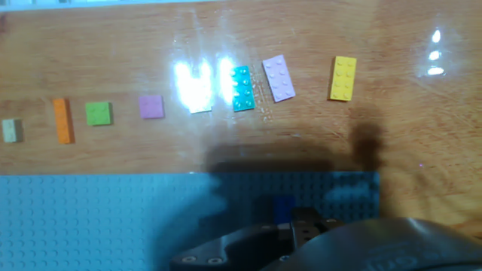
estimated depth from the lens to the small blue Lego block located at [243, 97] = 25.5 cm.
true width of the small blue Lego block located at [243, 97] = 1.5 cm.
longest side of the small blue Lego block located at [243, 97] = 3.2 cm.
